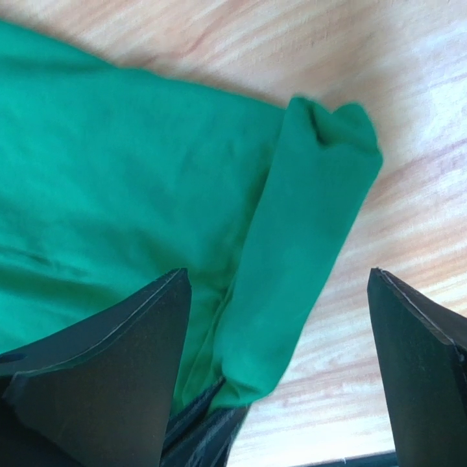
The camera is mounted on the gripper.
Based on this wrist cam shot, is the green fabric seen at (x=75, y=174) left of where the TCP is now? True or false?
True.
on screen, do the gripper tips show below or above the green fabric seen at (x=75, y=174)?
Below.
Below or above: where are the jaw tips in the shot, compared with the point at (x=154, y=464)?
Above.
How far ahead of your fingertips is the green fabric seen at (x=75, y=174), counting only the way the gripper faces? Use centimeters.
6.8 centimeters.
